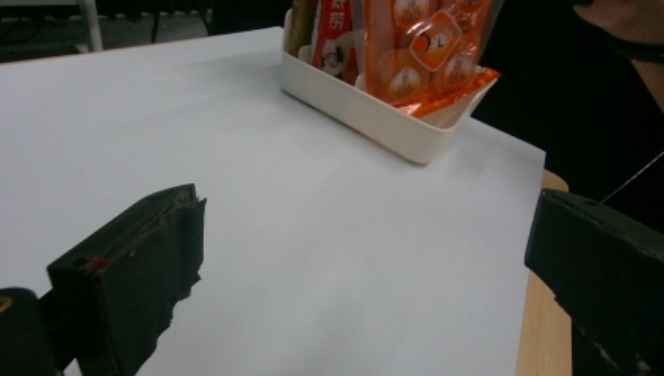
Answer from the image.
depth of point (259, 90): 418 millimetres.
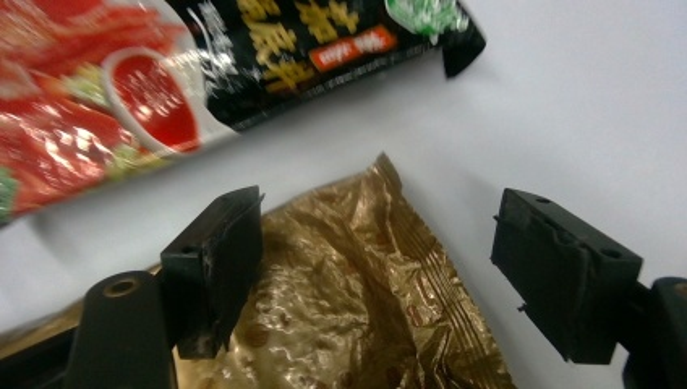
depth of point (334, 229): 107 millimetres.
